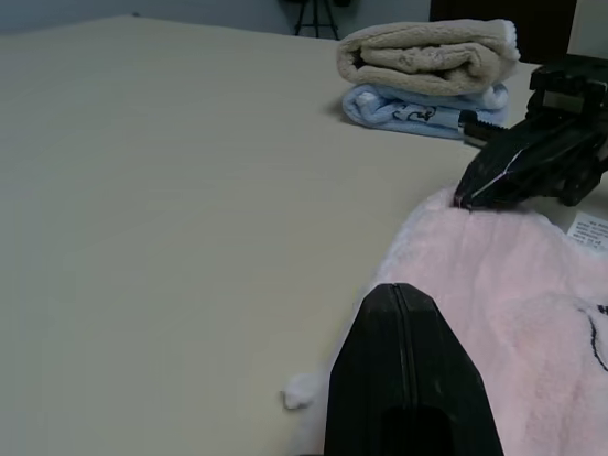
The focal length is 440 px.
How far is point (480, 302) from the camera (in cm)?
16.3
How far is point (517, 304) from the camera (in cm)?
16.6
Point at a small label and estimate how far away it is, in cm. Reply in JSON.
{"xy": [596, 232], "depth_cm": 29.6}
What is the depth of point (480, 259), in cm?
17.3
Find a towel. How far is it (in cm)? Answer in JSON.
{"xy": [446, 57], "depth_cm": 38.0}
